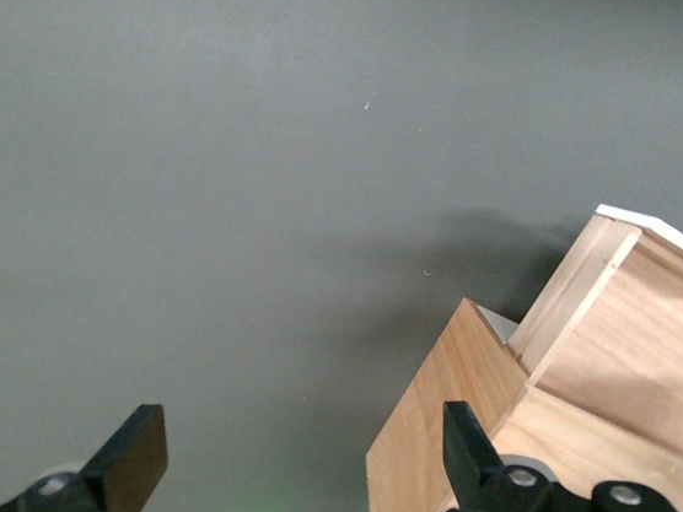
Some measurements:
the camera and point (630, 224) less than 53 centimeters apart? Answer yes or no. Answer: yes
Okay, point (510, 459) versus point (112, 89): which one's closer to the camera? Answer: Point (510, 459) is nearer the lens.
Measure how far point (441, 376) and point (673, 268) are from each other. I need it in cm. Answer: Somewhere around 25.0 centimeters.
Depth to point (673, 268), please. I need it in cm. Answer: About 42.3 centimeters.
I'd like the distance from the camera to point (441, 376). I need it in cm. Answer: Maybe 53.9 centimeters.
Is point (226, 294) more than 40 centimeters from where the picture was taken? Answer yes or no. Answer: yes
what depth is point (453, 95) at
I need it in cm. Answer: Maybe 51.5 centimeters.
